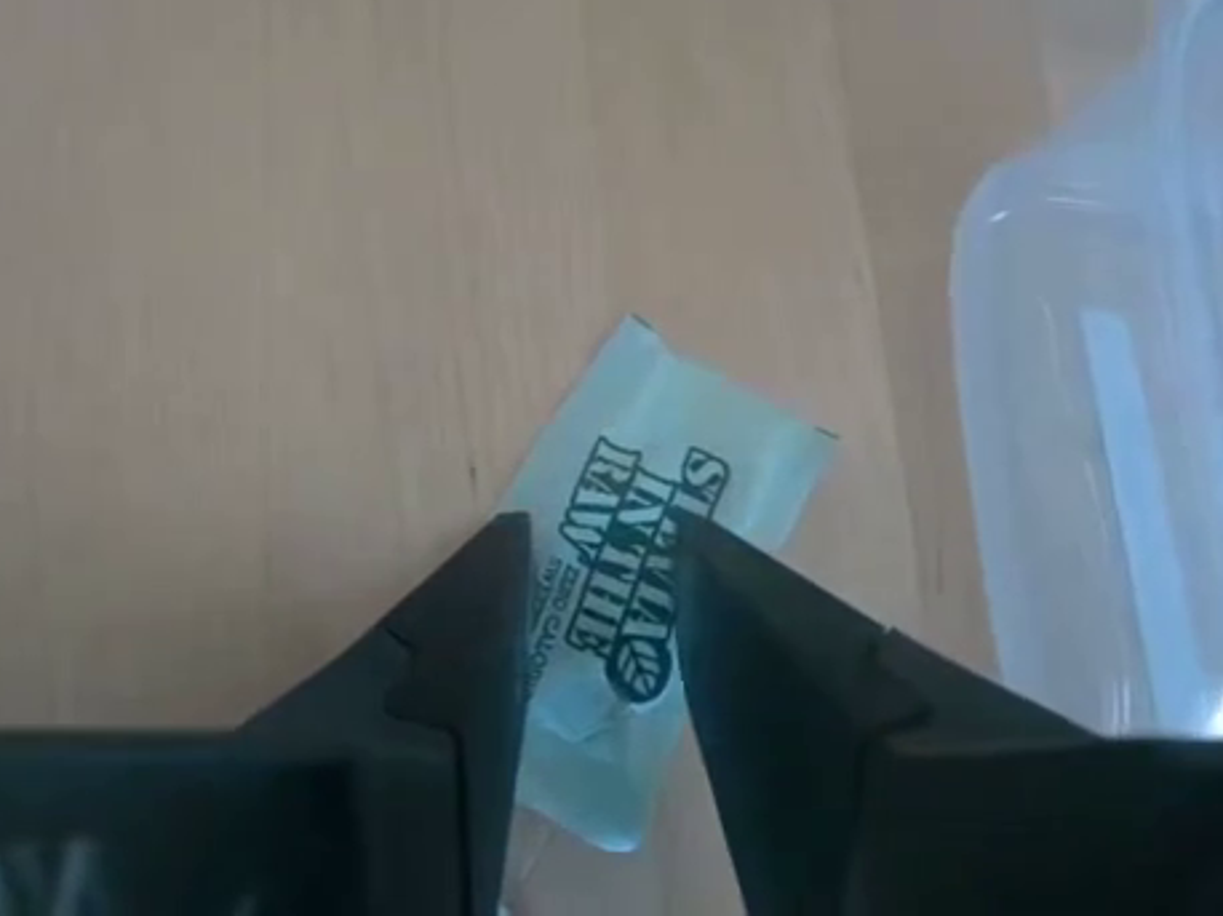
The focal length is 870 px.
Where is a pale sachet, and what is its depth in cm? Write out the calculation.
Location: (663, 444)
Endpoints: (518, 776), (718, 374)
Span in pixels = √((718 − 518)² + (776 − 374)²) = 449 px
Physical span ≈ 5.6 cm
Distance from the camera = focal length × physical span / span in pixels = 870 × 5.6 / 449 = 10.9 cm
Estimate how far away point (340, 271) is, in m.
0.103
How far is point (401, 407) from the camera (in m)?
0.100
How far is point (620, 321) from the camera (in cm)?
11.2
